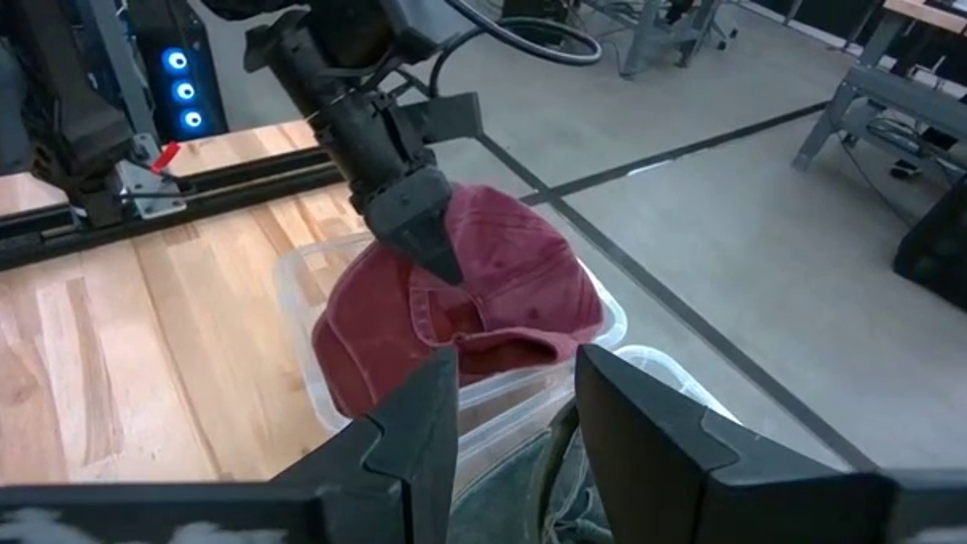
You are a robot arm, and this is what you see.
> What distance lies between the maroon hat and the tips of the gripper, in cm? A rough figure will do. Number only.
28
